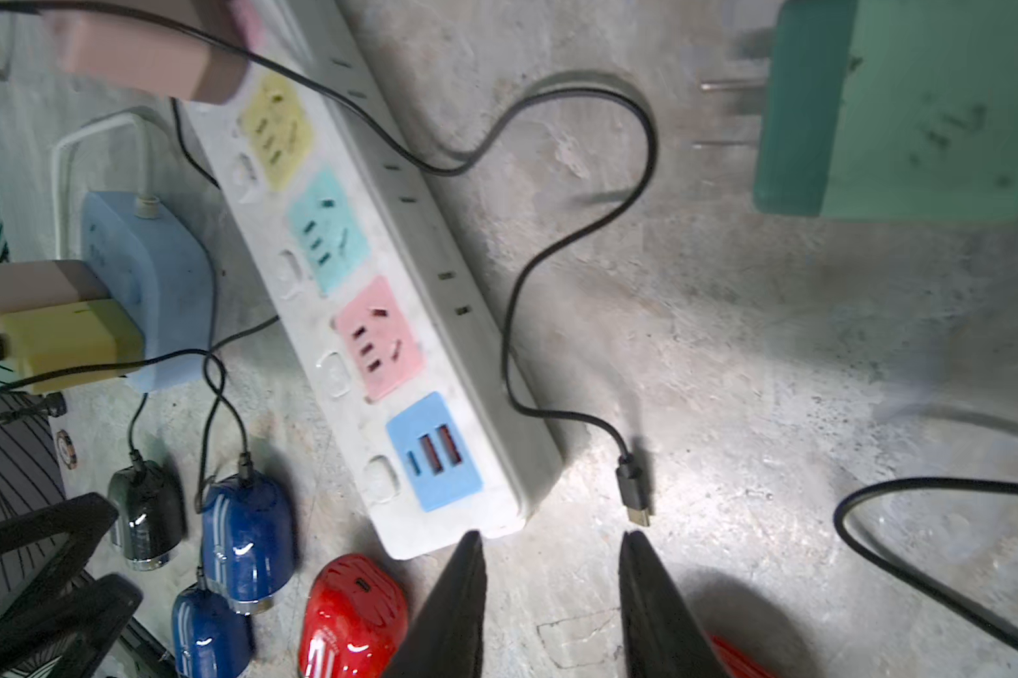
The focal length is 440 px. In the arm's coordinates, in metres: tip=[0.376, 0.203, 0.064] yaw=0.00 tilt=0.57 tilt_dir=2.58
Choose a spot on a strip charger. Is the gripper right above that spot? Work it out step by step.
Strip charger: pixel (139, 43)
Going straight down, the gripper lands at: (634, 440)
Offset right in the picture ≈ -0.144 m
Offset up in the picture ≈ 0.118 m
Picture right, in the arm's axes = (cos(yaw), sin(yaw)) = (cos(0.00), sin(0.00)) = (1.000, 0.000)
Picture up, in the arm's axes = (-sin(yaw), cos(yaw)) = (0.000, 1.000)
Move = offset right × picture right + offset up × picture up = -0.144 × (1.000, 0.000) + 0.118 × (0.000, 1.000) = (-0.144, 0.118) m
Goal = tip + move = (0.376, 0.203) + (-0.144, 0.118) = (0.232, 0.321) m
Length of the move = √((-0.144)² + 0.118²) = 0.186 m
Lined up (within 0.02 m)? 0.186 ≥ 0.02, so no
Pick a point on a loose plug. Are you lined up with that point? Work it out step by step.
Loose plug: pixel (633, 496)
Going straight down, the gripper lands at: (634, 440)
Offset right in the picture ≈ 0.002 m
Offset up in the picture ≈ -0.016 m
Picture right, in the arm's axes = (cos(yaw), sin(yaw)) = (cos(0.00), sin(0.00)) = (1.000, 0.000)
Picture up, in the arm's axes = (-sin(yaw), cos(yaw)) = (0.000, 1.000)
Move = offset right × picture right + offset up × picture up = 0.002 × (1.000, 0.000) + (-0.016) × (0.000, 1.000) = (0.002, -0.016) m
Goal = tip + move = (0.376, 0.203) + (0.002, -0.016) = (0.378, 0.187) m
Length of the move = √(0.002² + (-0.016)²) = 0.016 m
Lined up (within 0.02 m)? 0.016 < 0.02, so yes
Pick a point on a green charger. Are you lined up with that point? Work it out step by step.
Green charger: pixel (917, 98)
Going straight down, the gripper lands at: (634, 440)
Offset right in the picture ≈ 0.059 m
Offset up in the picture ≈ 0.089 m
Picture right, in the arm's axes = (cos(yaw), sin(yaw)) = (cos(0.00), sin(0.00)) = (1.000, 0.000)
Picture up, in the arm's axes = (-sin(yaw), cos(yaw)) = (0.000, 1.000)
Move = offset right × picture right + offset up × picture up = 0.059 × (1.000, 0.000) + 0.089 × (0.000, 1.000) = (0.059, 0.089) m
Goal = tip + move = (0.376, 0.203) + (0.059, 0.089) = (0.435, 0.292) m
Length of the move = √(0.059² + 0.089²) = 0.107 m
Lined up (within 0.02 m)? 0.107 ≥ 0.02, so no
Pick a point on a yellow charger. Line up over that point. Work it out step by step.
Yellow charger: pixel (70, 337)
Going straight down, the gripper lands at: (634, 440)
Offset right in the picture ≈ -0.287 m
Offset up in the picture ≈ 0.011 m
Picture right, in the arm's axes = (cos(yaw), sin(yaw)) = (cos(0.00), sin(0.00)) = (1.000, 0.000)
Picture up, in the arm's axes = (-sin(yaw), cos(yaw)) = (0.000, 1.000)
Move = offset right × picture right + offset up × picture up = -0.287 × (1.000, 0.000) + 0.011 × (0.000, 1.000) = (-0.287, 0.011) m
Goal = tip + move = (0.376, 0.203) + (-0.287, 0.011) = (0.089, 0.214) m
Length of the move = √((-0.287)² + 0.011²) = 0.287 m
Lined up already (within 0.02 m)? 0.287 ≥ 0.02, so no
